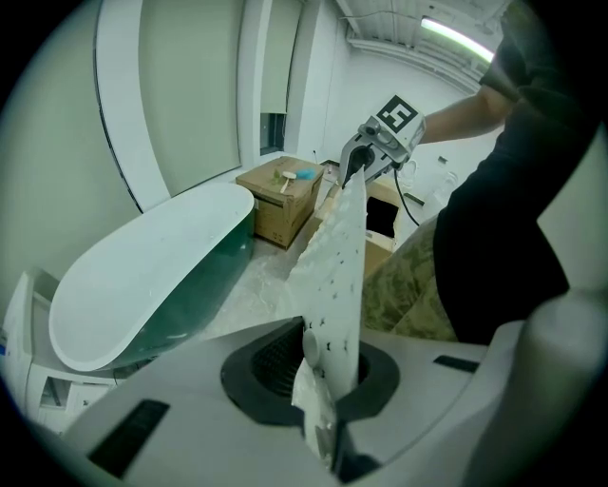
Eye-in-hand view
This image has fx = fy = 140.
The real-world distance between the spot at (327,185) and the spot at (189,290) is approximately 267.7 cm.
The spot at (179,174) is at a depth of 87.9 cm.
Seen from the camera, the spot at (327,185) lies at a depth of 263.0 cm.
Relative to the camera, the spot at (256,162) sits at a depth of 143.3 cm.
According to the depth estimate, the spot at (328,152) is 303.9 cm from the camera.
